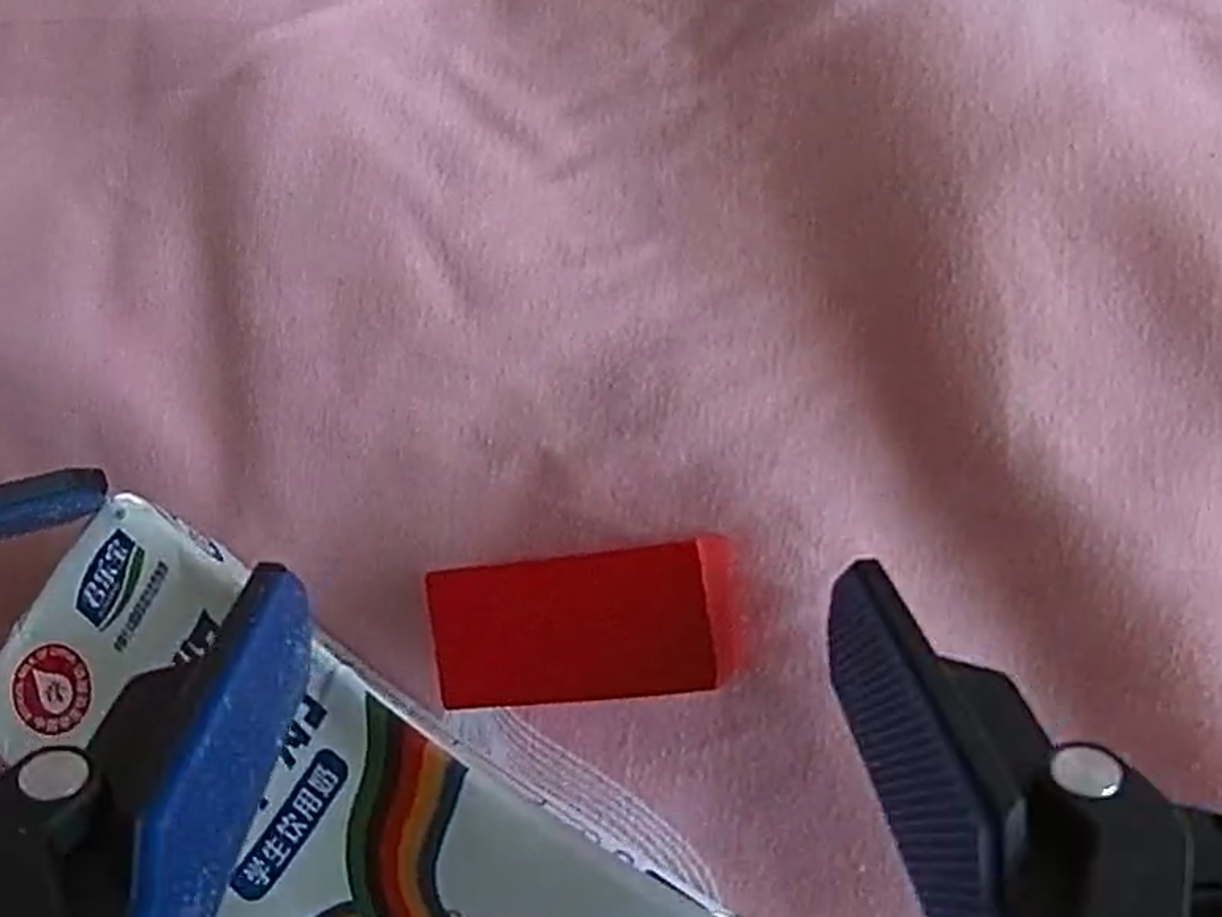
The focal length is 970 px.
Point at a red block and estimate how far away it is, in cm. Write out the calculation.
Pixel: (577, 626)
Endpoints: (434, 649), (736, 610)
Size in the image = √((736 − 434)² + (649 − 610)²) = 305 px
Physical size ≈ 4.0 cm
Depth = focal length × physical size / size in the image = 970 × 4.0 / 305 = 12.7 cm
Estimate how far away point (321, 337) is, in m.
0.157
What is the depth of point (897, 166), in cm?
13.8
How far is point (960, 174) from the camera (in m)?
0.135
